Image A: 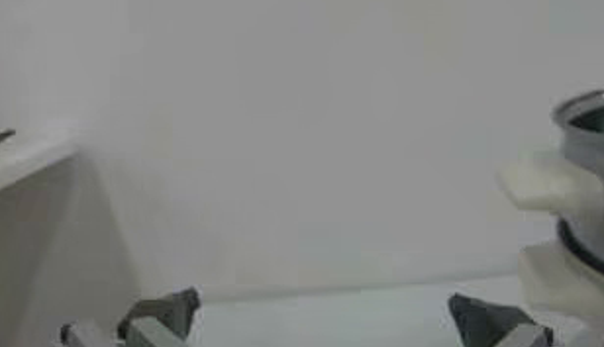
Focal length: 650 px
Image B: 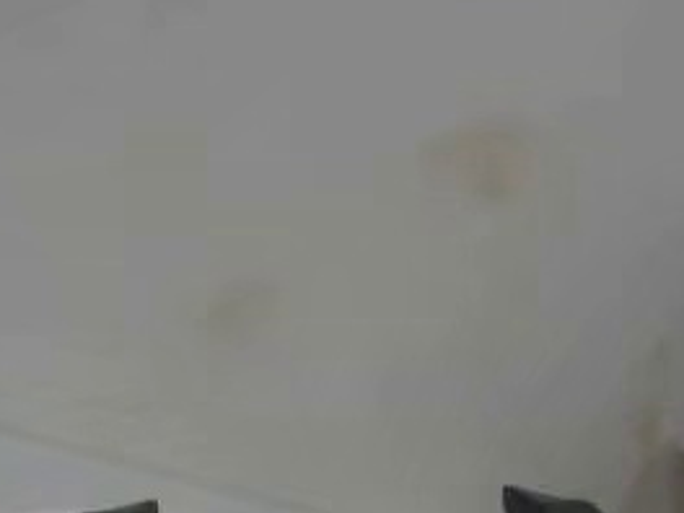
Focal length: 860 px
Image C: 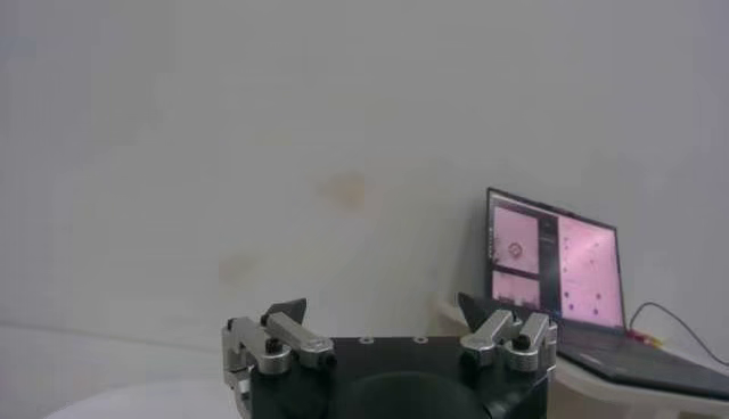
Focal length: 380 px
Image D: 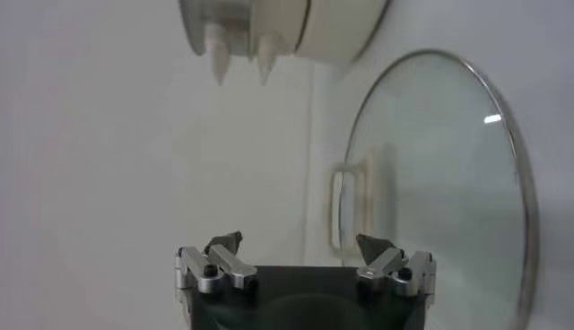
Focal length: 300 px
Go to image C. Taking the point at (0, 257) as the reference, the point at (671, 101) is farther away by 43.1 cm.
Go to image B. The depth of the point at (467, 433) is 73.8 cm.
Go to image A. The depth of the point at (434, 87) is 67.2 cm.
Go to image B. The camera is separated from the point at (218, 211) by 67.9 cm.
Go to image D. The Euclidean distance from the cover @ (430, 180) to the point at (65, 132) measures 72.3 cm.
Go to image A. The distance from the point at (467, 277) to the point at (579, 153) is 38.5 cm.
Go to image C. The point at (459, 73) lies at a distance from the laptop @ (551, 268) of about 44.3 cm.
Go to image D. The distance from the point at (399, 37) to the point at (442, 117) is 10.9 cm.
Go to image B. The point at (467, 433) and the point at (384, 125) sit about 27.2 cm from each other.
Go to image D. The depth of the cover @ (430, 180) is 25.1 cm.
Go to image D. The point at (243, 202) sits 66.1 cm from the camera.
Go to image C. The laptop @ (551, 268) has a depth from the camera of 76.3 cm.
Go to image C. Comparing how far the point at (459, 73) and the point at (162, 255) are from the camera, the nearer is the point at (162, 255).
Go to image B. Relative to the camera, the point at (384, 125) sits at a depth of 70.8 cm.
